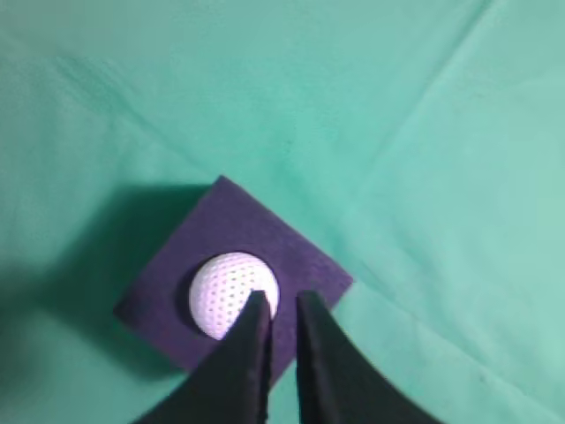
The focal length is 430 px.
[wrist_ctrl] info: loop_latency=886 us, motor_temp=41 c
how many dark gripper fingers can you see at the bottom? two
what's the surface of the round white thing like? it's covered in small dimples.
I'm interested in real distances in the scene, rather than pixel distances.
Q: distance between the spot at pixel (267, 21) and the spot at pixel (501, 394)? 0.293 m.
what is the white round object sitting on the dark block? it looks like a golf ball.
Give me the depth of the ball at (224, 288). 0.188 m.
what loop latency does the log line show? 886 us
